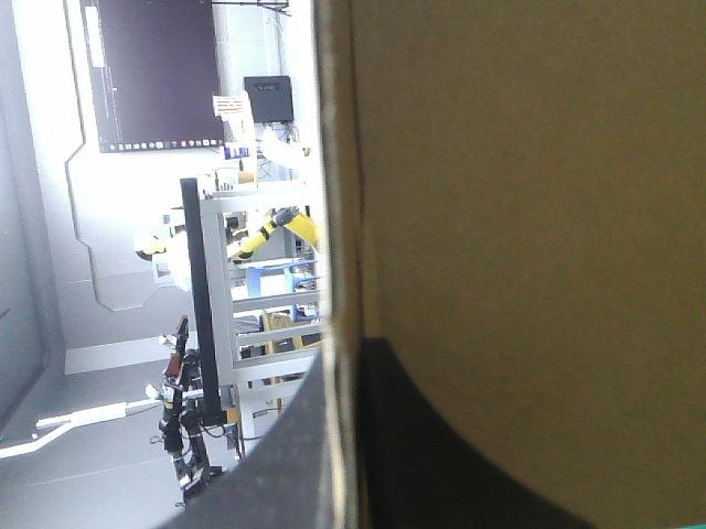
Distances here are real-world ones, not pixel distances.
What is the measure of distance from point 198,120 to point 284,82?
1177 millimetres

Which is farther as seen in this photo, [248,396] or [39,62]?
[39,62]

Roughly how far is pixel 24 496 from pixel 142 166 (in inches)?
121.00

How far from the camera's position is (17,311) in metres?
5.25

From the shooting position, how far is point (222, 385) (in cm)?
183.6

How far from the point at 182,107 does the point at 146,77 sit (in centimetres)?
42.2

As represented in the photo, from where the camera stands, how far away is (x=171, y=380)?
2016 mm

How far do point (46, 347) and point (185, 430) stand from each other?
451.8 cm

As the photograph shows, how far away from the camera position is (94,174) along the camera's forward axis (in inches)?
216.05

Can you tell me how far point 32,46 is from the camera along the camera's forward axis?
5.11 m

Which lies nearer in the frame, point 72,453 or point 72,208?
point 72,453

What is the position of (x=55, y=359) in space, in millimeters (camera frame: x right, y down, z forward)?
(-3059, 1284, 5754)

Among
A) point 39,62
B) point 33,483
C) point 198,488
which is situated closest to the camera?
point 198,488

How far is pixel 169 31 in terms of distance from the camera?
17.426ft

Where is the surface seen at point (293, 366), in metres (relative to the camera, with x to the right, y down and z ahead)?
(-0.215, 0.509, 2.143)

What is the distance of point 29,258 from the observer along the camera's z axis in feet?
17.97

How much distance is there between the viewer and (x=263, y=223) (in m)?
3.44
